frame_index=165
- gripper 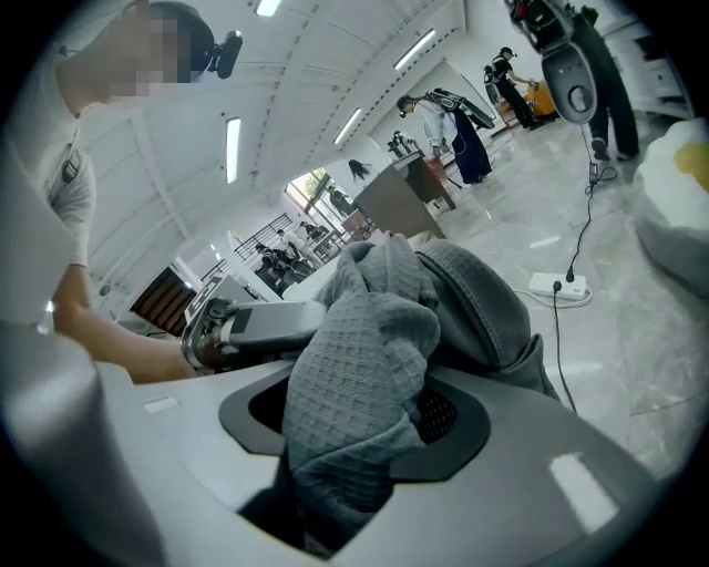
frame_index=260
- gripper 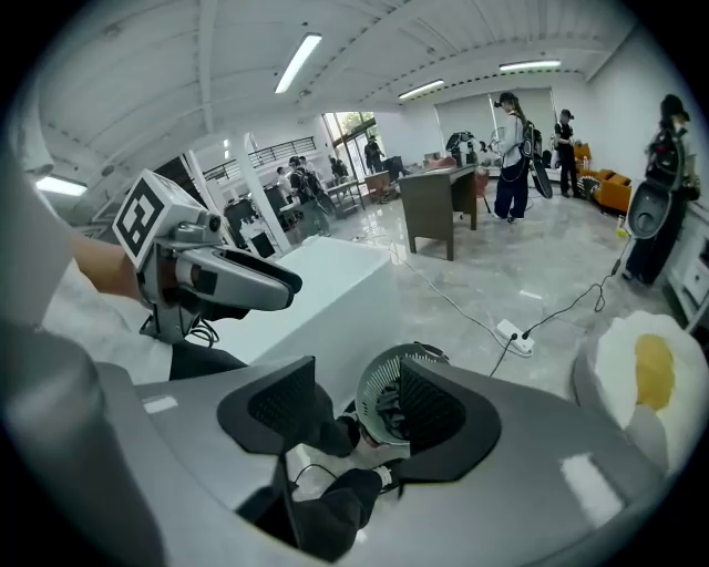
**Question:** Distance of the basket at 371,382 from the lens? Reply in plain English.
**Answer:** 2.0 ft from the camera.

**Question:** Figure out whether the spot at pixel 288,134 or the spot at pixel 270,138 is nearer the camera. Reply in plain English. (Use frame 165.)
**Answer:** That would be the spot at pixel 270,138.

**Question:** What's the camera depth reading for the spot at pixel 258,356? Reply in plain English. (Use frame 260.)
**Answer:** About 1.3 ft from the camera.

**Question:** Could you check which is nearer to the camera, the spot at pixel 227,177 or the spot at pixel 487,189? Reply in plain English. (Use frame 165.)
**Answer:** The spot at pixel 487,189 is the nearer one.

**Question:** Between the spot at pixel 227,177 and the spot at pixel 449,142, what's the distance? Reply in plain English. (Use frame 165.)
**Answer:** About 10.2 ft apart.

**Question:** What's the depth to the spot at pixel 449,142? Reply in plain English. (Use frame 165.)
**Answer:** Its depth is about 4.7 ft.

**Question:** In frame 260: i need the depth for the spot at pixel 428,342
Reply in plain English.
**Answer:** Depth: 2.8 ft.

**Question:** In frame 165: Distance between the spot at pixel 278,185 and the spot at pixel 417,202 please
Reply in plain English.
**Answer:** 12.6 ft or so.

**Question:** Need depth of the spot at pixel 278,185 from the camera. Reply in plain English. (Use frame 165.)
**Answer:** Roughly 11.8 ft.

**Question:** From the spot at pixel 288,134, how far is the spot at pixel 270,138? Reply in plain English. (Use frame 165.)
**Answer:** About 2.4 ft, straight-line.

